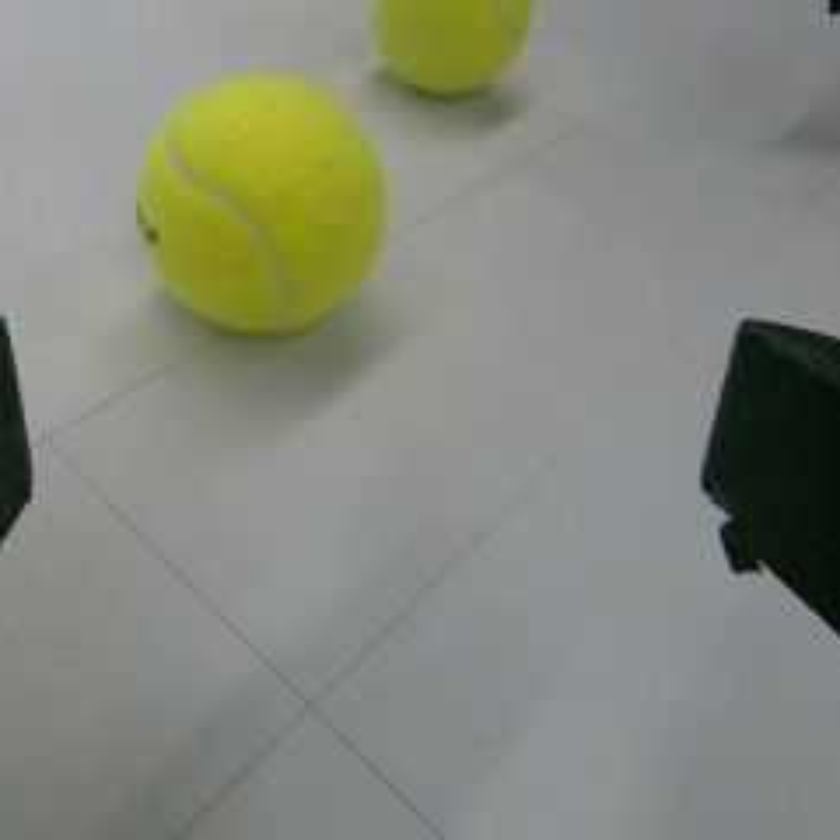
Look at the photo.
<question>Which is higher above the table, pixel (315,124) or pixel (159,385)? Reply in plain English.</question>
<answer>It's pixel (315,124).</answer>
